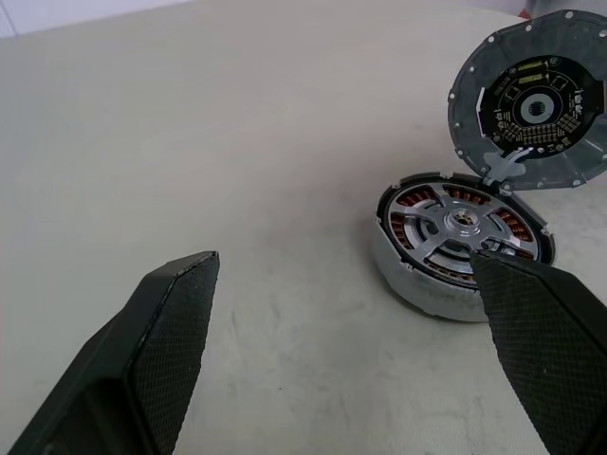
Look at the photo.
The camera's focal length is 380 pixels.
What's the additional depth of the spot at pixel [564, 176] compared with the spot at pixel [186, 289] in millimetres? Answer: 101 millimetres.
Which is the more distant of the spot at pixel [303, 296] and the spot at pixel [423, 406]? Answer: The spot at pixel [303, 296].
In terms of distance to the camera, which is greater: the spot at pixel [556, 336] or the spot at pixel [544, 154]? Answer: The spot at pixel [544, 154].
What's the camera depth reading for the spot at pixel [360, 326] in millimetres? Answer: 182 millimetres.
Using depth, how far is the spot at pixel [544, 154] from the spot at pixel [360, 326] in millimetres? Answer: 124 millimetres.
